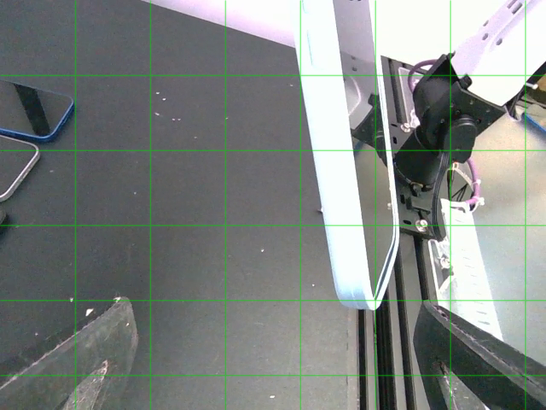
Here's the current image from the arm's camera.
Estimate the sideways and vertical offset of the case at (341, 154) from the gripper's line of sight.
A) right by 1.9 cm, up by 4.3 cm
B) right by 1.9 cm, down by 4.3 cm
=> A) right by 1.9 cm, up by 4.3 cm
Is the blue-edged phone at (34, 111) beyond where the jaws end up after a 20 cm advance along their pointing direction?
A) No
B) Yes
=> B) Yes
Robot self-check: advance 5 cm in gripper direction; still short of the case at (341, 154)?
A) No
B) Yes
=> A) No
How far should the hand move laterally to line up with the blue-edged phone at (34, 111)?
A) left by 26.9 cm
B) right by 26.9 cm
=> A) left by 26.9 cm
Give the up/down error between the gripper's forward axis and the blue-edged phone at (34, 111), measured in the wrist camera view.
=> up by 0.9 cm
